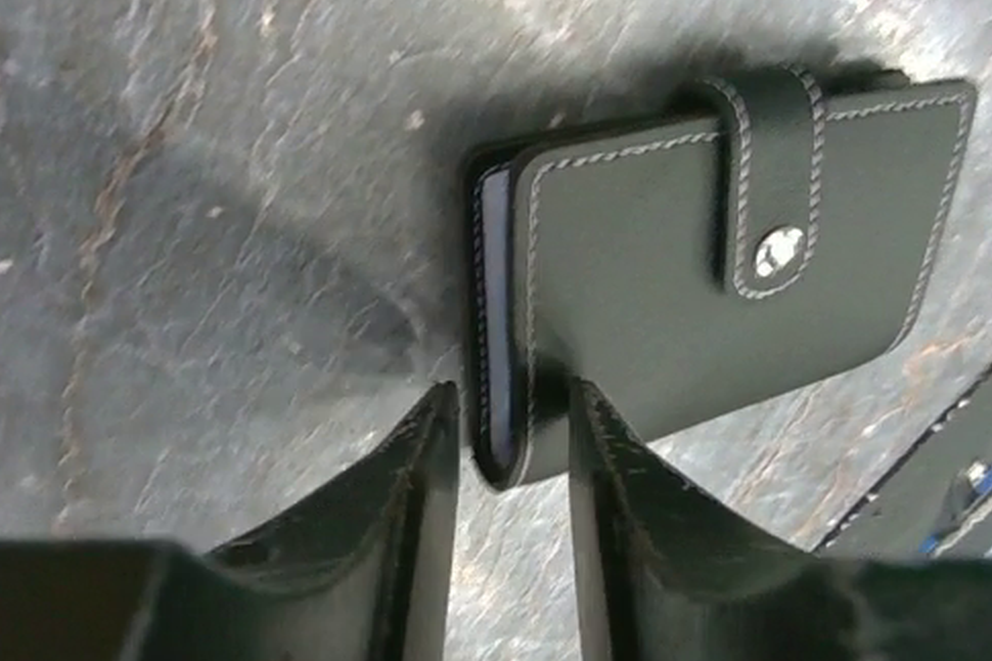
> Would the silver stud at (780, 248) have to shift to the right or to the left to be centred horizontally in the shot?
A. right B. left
B
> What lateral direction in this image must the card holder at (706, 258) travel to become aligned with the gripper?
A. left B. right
A
